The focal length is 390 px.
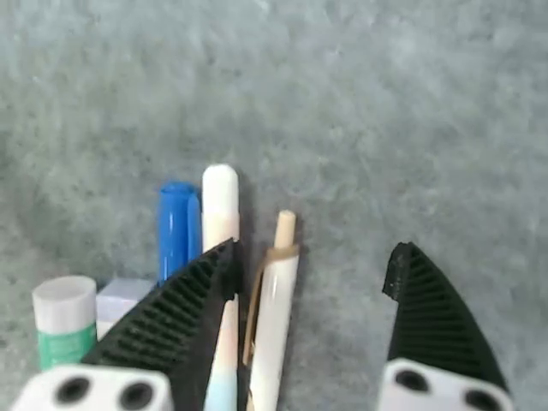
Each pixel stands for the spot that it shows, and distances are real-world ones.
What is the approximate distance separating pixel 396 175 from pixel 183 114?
0.220 ft

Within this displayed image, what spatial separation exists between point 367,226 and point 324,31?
0.058 meters

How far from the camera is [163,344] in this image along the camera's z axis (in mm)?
86

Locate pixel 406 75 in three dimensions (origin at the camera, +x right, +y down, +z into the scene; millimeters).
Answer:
(38, -34, 108)

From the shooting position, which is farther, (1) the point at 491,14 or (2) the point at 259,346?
(2) the point at 259,346

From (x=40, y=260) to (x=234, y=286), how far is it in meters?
0.076

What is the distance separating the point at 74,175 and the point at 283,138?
72 mm

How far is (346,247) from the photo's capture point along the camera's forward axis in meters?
0.124

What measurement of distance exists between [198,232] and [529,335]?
0.109 m

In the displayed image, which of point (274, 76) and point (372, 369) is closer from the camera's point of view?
point (274, 76)

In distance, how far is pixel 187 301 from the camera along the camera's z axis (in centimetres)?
9.9

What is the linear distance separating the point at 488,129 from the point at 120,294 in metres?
0.123

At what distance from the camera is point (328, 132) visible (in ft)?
0.378

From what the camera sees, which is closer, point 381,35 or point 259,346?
point 381,35

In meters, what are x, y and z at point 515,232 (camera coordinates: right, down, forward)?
(0.072, 0.009, 0.114)

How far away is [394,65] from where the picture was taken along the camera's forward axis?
0.355 feet

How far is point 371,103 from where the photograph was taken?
11.1cm

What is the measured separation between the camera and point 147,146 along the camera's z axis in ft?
0.411

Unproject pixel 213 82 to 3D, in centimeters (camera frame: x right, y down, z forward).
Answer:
(-1.7, -3.5, 11.7)

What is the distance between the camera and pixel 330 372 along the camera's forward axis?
0.451 feet

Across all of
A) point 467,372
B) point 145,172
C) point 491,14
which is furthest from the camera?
point 145,172

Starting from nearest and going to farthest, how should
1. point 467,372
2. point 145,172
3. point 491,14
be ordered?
point 467,372, point 491,14, point 145,172

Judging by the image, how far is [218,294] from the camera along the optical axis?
108 mm
